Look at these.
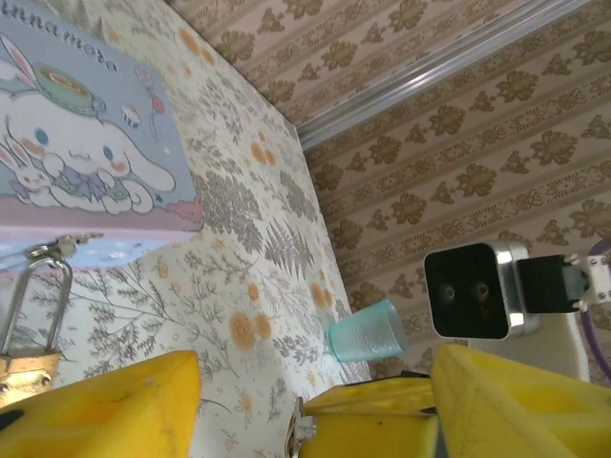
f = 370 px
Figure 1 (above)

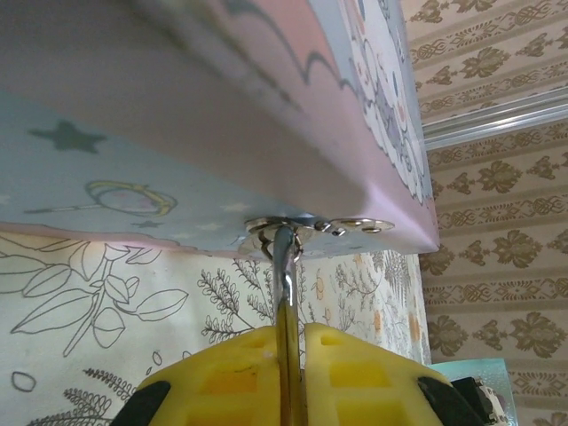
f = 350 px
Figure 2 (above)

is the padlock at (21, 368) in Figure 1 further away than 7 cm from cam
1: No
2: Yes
2: Yes
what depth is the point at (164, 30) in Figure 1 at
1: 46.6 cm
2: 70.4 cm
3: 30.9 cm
1: 46.6 cm
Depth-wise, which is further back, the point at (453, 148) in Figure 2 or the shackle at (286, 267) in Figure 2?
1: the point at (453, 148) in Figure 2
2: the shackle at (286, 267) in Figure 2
1: the point at (453, 148) in Figure 2
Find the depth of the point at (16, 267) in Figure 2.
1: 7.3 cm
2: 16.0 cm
1: 7.3 cm
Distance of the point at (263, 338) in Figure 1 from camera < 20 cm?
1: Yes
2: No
2: No
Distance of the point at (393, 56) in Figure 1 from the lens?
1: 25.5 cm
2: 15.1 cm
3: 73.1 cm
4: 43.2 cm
3: 73.1 cm
